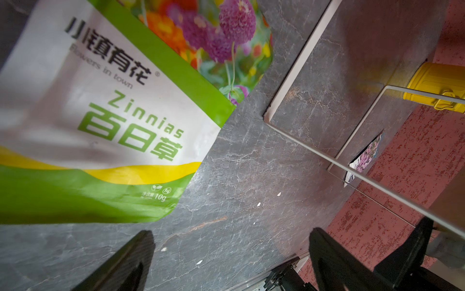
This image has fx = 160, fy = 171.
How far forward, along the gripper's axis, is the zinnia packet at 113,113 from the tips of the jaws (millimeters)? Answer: About 25 mm.
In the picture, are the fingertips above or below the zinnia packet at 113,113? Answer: Below.
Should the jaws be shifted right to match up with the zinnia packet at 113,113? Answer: No.
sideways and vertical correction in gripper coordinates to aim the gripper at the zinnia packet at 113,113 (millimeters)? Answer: Left 65 mm, up 61 mm.
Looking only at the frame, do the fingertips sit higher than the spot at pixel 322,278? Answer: Yes.
